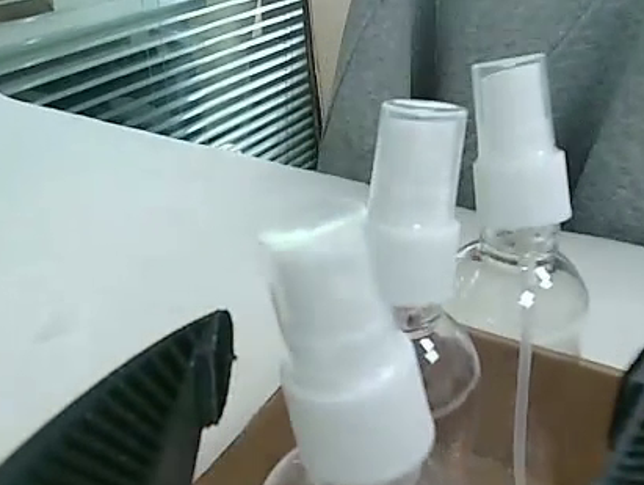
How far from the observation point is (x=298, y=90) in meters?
1.223

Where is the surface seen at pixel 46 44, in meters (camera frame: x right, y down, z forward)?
(-0.327, -0.235, 0.819)

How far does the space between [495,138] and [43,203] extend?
1.141 feet

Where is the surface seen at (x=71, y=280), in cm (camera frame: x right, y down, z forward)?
(-13.2, 2.0, 36.7)

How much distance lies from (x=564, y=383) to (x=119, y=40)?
0.832 meters

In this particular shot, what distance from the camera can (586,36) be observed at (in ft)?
1.156

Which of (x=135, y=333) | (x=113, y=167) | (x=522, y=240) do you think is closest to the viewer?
(x=522, y=240)

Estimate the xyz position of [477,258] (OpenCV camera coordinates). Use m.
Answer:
(0.041, 0.004, 0.188)

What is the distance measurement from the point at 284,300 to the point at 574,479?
0.176m

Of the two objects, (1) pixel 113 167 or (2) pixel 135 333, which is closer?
(2) pixel 135 333

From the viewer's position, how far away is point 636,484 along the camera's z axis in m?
0.089

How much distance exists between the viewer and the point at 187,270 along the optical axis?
1.240 ft

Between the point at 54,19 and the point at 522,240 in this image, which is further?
the point at 54,19

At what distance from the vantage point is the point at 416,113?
0.144 metres

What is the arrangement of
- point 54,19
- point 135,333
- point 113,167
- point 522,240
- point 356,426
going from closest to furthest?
point 356,426 < point 522,240 < point 135,333 < point 113,167 < point 54,19

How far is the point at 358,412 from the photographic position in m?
0.111

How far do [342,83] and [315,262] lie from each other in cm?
37.1

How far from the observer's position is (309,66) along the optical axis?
3.961 feet

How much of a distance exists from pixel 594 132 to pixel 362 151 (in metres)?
0.147

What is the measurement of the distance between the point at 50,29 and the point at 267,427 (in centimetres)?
76.3

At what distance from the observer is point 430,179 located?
148mm

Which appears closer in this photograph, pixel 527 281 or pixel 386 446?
pixel 386 446

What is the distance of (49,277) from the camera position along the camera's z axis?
0.368 metres
